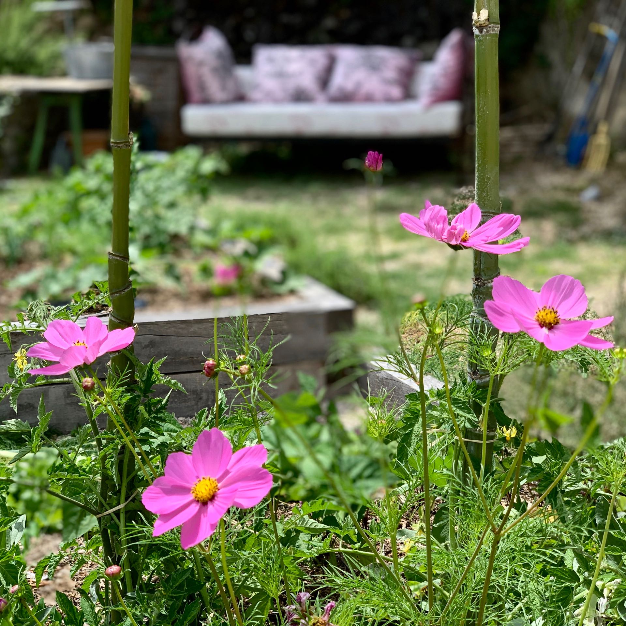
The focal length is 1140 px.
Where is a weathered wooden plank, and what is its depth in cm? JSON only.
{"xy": [394, 383], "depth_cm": 257.9}
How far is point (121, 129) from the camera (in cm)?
239.5
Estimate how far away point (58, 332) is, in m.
2.370
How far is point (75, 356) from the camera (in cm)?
231.4
